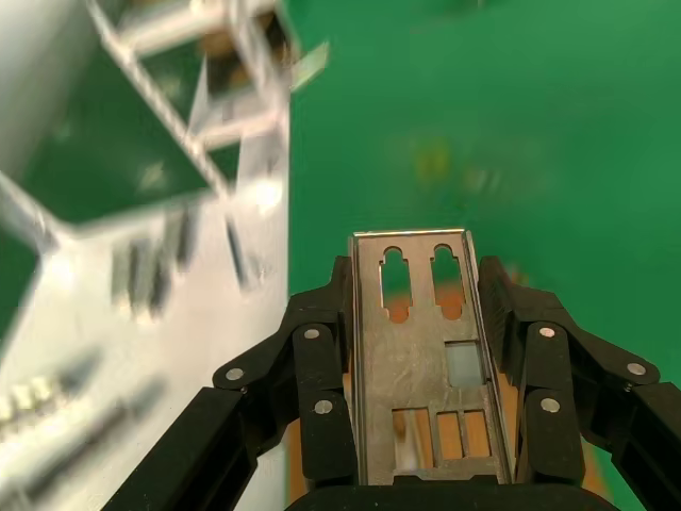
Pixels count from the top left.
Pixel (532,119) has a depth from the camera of 0.429m.
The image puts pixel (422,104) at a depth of 0.486m.
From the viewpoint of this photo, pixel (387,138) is 0.475m away.
